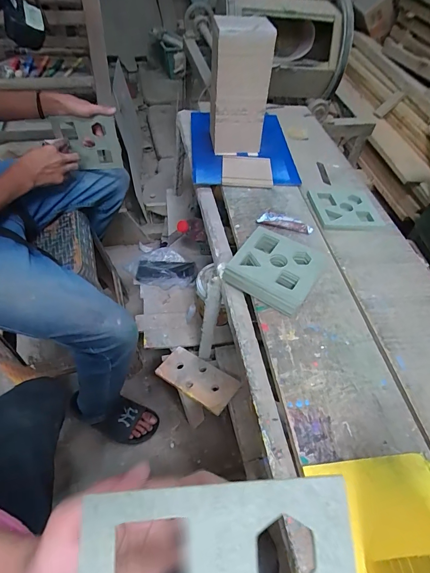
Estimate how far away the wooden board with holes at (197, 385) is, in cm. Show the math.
Endpoints: (165, 357), (230, 401)
Actual span ≈ 18.1 cm
Span in pixels = √((230 − 165)² + (401 − 357)²) = 78 px
Focal length ≈ 340 px
Depth = focal length × actual span / span in pixels = 340 × 18.1 / 78 = 78.9 cm
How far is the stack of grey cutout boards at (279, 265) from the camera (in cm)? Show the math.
Endpoints: (238, 249), (311, 289)
Actual span ≈ 14.4 cm
Span in pixels = √((311 − 238)² + (289 − 249)²) = 83 px
Depth = focal length × actual span / span in pixels = 340 × 14.4 / 83 = 59.0 cm
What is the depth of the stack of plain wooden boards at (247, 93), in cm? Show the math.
Endpoints: (244, 16), (241, 153)
Actual span ≈ 31.3 cm
Span in pixels = √((244 − 241)² + (153 − 16)²) = 137 px
Depth = focal length × actual span / span in pixels = 340 × 31.3 / 137 = 77.7 cm
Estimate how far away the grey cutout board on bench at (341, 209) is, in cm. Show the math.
Endpoints: (307, 192), (384, 224)
Actual span ≈ 18.1 cm
Span in pixels = √((384 − 307)² + (224 − 192)²) = 83 px
Depth = focal length × actual span / span in pixels = 340 × 18.1 / 83 = 74.1 cm
